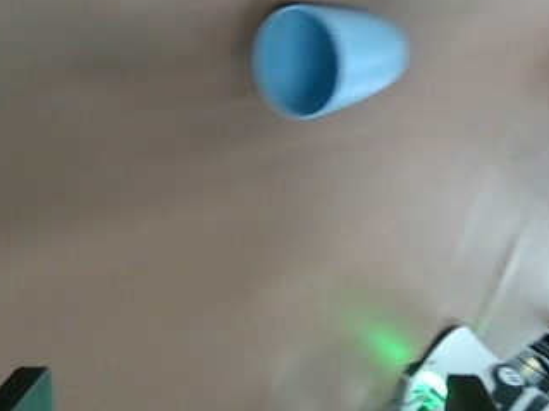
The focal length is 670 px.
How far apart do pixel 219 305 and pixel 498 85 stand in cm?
43.0

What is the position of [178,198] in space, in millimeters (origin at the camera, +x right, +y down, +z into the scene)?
(-71, -6, 496)

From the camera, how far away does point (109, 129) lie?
1.387ft

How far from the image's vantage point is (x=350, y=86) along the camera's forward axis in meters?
0.451

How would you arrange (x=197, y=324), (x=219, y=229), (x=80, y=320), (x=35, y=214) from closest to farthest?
(x=35, y=214) < (x=80, y=320) < (x=219, y=229) < (x=197, y=324)

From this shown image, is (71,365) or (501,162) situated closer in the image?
(71,365)

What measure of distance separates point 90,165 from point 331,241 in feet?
1.040

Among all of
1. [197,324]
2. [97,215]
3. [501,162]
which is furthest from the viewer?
[501,162]

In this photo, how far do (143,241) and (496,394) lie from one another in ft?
2.288

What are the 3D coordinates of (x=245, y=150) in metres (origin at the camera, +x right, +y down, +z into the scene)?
(-0.023, -0.044, 0.523)

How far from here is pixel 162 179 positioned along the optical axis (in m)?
0.476

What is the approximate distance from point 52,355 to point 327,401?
469mm

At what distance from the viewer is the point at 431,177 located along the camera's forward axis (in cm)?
77.0

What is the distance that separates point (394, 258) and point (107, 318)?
0.402m

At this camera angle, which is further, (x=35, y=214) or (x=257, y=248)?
(x=257, y=248)

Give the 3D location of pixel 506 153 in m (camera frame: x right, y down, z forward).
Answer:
(0.315, -0.071, 0.894)

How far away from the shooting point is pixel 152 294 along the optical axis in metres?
0.529

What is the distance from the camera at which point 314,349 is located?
0.771m

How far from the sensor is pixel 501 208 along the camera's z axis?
3.234 feet

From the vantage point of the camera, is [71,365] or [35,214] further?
[71,365]

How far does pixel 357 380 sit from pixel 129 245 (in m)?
0.518

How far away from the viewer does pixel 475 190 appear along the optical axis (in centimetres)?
88.1

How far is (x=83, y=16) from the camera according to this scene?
1.218ft
